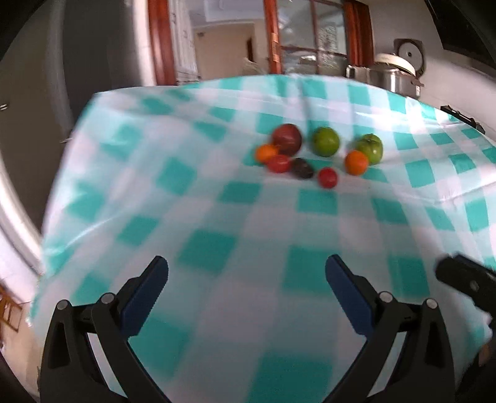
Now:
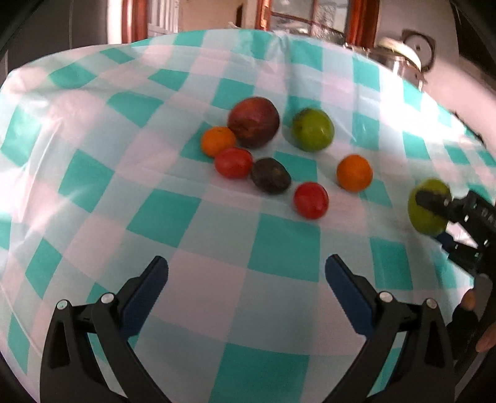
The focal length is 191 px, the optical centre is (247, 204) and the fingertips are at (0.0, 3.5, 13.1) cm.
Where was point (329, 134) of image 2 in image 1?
[336, 142]
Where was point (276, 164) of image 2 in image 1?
[303, 161]
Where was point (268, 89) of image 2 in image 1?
[292, 117]
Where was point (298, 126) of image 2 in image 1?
[315, 139]
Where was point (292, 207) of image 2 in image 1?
[318, 184]
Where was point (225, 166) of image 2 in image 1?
[275, 166]
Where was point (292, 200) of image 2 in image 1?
[317, 179]
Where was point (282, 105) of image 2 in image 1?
[303, 127]
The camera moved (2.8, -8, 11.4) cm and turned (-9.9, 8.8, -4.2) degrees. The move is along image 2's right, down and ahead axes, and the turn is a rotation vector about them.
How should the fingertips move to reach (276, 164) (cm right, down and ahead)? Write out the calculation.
In image 1: (303, 161)
Lens distortion: small
Corrected for the turn = (303, 161) rotated by (9.9, -8.8, 4.2) degrees = (279, 130)
Parallax in y = 130 - 164 = -34 px
Pixels from centre = 130 - 204 = -74 px
Depth = (focal length * move down - pixels from centre * move ahead) / parallax = (191 * (-8) - (-74) * 11.4) / (-34) = (-1528 - (-843.6)) / (-34) = -684.4 / (-34) = 20.1 cm
Right of the camera = (x - centre x) * depth / focal length = (276 - 247) * 20.1 / 191 = 3.1 cm
Down from the camera = (y - centre y) * depth / focal length = (164 - 204) * 20.1 / 191 = -4.2 cm
Offset = (right, down, depth) - fingertips = (3.1, -4.2, 20.1) - (0.0, 3.5, 13.1) = (3.1, -7.7, 7.0) cm
Is that point where the fingertips would close? no
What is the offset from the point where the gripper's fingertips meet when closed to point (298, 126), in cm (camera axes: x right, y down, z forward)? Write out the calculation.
In image 1: (315, 139)
Lens distortion: small
Corrected for the turn = (315, 139) rotated by (9.9, -8.8, 4.2) degrees = (293, 108)
Parallax in y = 108 - 126 = -18 px
Pixels from centre = 108 - 204 = -96 px
Depth = (focal length * move down - pixels from centre * move ahead) / parallax = (191 * (-8) - (-96) * 11.4) / (-18) = (-1528 - (-1094.4)) / (-18) = -433.6 / (-18) = 24.1 cm
Right of the camera ~ 6.9 cm
Down from the camera ~ -10.7 cm
Offset = (right, down, depth) - fingertips = (6.9, -10.7, 24.1) - (0.0, 3.5, 13.1) = (6.9, -14.2, 11.0) cm
Is that point where the fingertips would close? no
